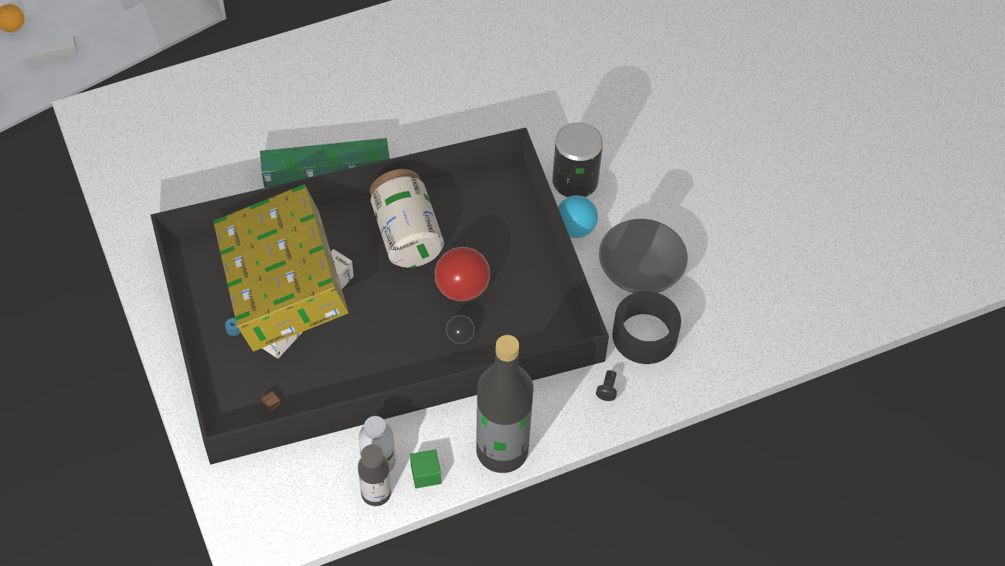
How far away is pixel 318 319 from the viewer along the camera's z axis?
2.328m

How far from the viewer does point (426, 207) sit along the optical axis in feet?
8.088

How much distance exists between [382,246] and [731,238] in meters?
0.550

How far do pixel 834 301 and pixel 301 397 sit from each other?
0.826 meters

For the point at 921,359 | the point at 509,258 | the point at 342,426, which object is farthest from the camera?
the point at 921,359

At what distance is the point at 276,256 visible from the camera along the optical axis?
7.748 ft

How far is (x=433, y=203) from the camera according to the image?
100.79 inches

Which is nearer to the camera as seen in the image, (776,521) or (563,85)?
(563,85)

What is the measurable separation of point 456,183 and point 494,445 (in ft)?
1.694

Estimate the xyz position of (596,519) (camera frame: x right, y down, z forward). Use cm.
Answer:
(18.7, 46.9, 319.8)

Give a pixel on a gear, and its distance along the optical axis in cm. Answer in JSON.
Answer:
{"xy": [232, 327], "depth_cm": 241.0}

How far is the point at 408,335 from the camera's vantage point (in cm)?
242.9

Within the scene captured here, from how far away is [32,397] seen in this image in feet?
10.877

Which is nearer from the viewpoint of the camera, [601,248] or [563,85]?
[601,248]

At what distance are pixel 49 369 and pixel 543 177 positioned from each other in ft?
4.460

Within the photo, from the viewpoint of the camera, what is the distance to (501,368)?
210.5 cm

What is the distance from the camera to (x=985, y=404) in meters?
3.355

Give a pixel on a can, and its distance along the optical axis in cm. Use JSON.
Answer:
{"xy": [577, 159], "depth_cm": 248.4}

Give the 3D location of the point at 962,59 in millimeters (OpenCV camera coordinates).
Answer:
(784, -381, 2748)
